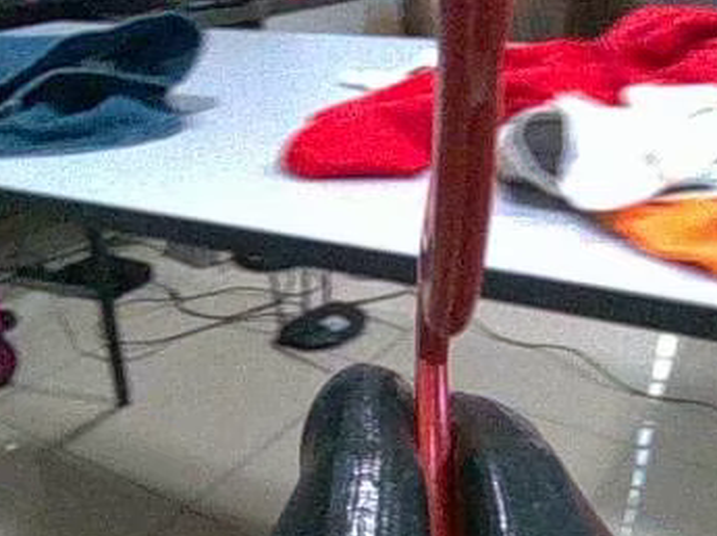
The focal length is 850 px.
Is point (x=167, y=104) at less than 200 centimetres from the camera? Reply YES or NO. YES
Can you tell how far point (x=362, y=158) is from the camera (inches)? 20.9 inches
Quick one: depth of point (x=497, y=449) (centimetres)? 7.8 centimetres
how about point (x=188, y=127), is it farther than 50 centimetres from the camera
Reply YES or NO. YES
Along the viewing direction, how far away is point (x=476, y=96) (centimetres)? 7.5 centimetres
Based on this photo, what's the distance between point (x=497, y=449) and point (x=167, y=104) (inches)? 26.4 inches
